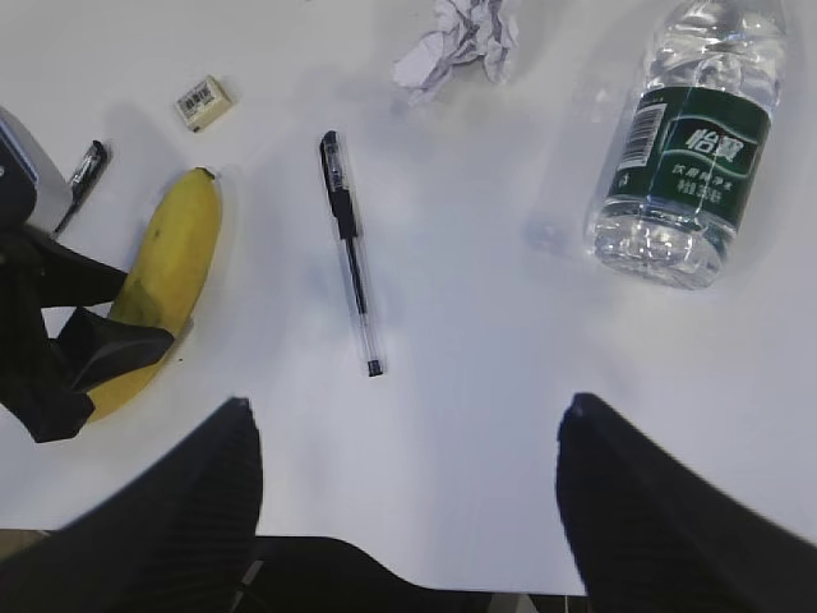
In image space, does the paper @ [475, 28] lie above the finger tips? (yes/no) Yes.
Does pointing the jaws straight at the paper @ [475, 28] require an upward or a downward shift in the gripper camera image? up
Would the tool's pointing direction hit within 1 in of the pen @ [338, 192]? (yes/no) No.
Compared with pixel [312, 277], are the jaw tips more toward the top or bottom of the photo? Bottom.
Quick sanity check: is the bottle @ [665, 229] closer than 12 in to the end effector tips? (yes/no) Yes.
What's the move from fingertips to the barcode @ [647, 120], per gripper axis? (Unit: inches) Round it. right by 5; up by 1; forward by 8
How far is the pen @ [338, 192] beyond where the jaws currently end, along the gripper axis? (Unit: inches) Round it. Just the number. 10
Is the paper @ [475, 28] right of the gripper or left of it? right
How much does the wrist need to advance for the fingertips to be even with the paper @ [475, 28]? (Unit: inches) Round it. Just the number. 10
